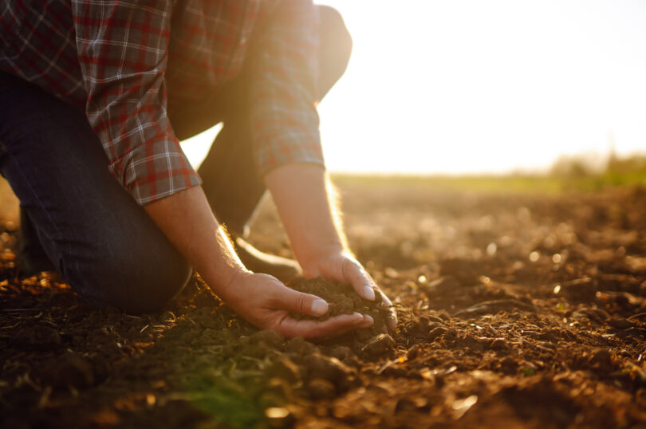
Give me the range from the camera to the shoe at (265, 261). 859 millimetres
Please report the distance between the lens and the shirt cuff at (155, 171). 605 millimetres
